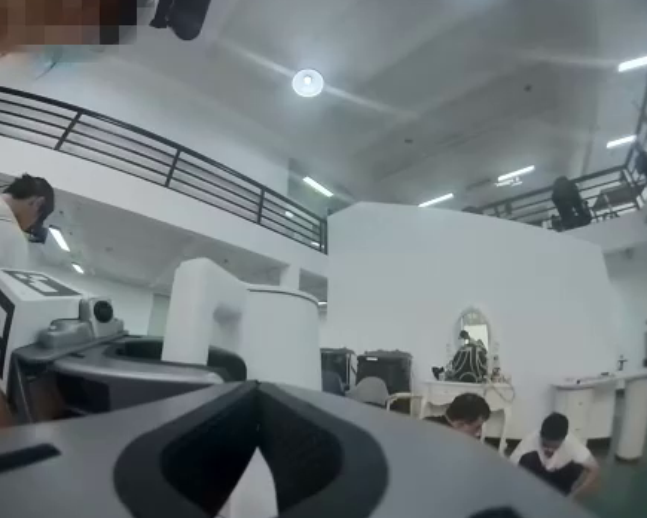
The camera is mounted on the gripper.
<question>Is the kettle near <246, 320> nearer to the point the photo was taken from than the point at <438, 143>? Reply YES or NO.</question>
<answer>YES.</answer>
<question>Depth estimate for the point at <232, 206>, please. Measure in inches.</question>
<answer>About 124.1 inches.</answer>
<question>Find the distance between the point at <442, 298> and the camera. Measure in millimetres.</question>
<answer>About 2749 millimetres.</answer>
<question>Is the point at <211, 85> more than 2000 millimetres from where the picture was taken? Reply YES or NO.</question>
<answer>YES.</answer>
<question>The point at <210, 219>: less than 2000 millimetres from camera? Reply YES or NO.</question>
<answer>NO.</answer>
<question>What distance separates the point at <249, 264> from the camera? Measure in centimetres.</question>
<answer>About 350.1 centimetres.</answer>
